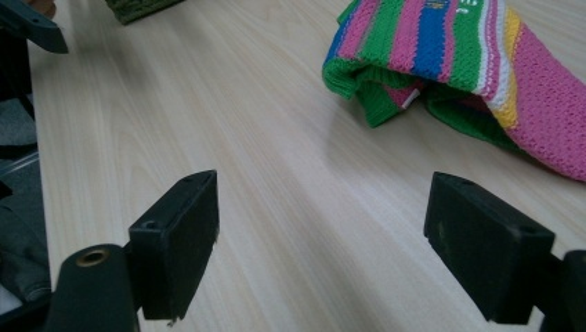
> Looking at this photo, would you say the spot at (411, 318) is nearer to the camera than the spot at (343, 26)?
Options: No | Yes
Yes
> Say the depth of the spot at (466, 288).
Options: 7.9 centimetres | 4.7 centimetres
7.9 centimetres
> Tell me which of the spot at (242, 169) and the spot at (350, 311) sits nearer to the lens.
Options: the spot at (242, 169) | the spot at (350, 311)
the spot at (350, 311)
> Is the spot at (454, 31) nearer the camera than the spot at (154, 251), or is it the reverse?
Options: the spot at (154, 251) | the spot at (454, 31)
the spot at (154, 251)
